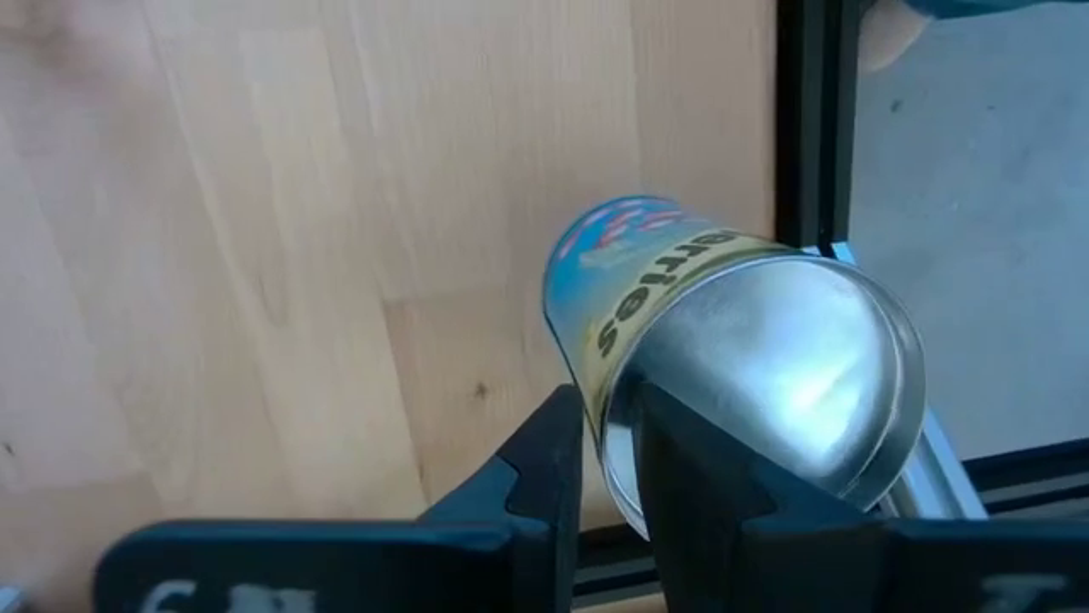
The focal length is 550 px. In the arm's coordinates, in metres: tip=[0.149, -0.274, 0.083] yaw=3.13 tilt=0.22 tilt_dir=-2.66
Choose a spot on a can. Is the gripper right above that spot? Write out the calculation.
Can: pixel (732, 368)
Where the gripper would land: (600, 408)
Error right in the picture ≈ 0.028 m
Error up in the picture ≈ 0.006 m
Picture right, in the arm's axes = (cos(yaw), sin(yaw)) = (cos(3.13), sin(3.13)) = (-1.000, 0.012)
Picture up, in the arm's axes = (-sin(yaw), cos(yaw)) = (-0.012, -1.000)
Move = error right × picture right + error up × picture up = 0.028 × (-1.000, 0.012) + 0.006 × (-0.012, -1.000) = (-0.028, -0.006) m
Target = tip + move = (0.149, -0.274) + (-0.028, -0.006) = (0.121, -0.280) m
Distance to move = √((-0.028)² + (-0.006)²) = 0.029 m
Lined up (within 0.02 m)? 0.029 ≥ 0.02, so no
